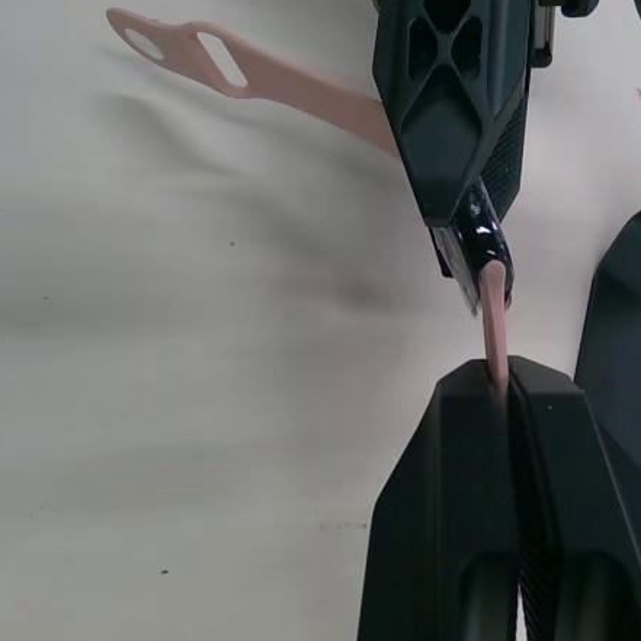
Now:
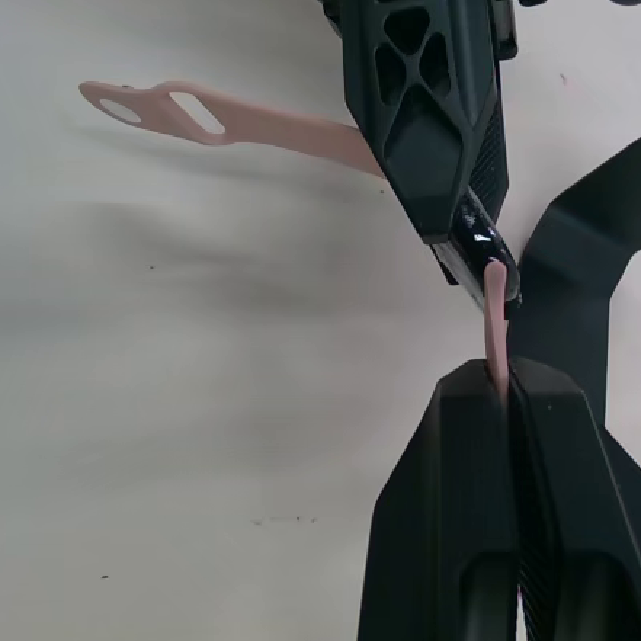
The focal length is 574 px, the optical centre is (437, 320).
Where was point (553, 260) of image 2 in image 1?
[626, 276]
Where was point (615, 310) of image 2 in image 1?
out of view
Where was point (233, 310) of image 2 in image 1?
[311, 295]
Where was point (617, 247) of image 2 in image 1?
out of view
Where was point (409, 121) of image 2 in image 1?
moved
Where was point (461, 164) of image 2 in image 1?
moved
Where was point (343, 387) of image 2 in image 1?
[417, 387]
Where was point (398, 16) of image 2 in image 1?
moved
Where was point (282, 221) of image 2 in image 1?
[365, 209]
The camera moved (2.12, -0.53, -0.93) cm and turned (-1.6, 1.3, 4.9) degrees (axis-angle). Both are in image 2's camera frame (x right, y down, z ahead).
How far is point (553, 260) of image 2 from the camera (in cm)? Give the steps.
In image 1: (626, 276)
Lens distortion: small
Without the rotation = (626, 276) rotated by (1.6, -1.3, -4.9) degrees = (607, 245)
Disparity in x = 607 - 553 = 54 px
Pixels from centre = 607 - 437 = 170 px
Depth = (focal length * move right - pixels from centre * move ahead) / disparity = (574 * 2.12 - 170 * (-0.93)) / 54 = (1216.88 - (-158.1)) / 54 = 1374.98 / 54 = 25.5 cm
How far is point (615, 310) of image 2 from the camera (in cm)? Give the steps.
In image 1: out of view, so can't triangulate
Depth: about 26.9 cm
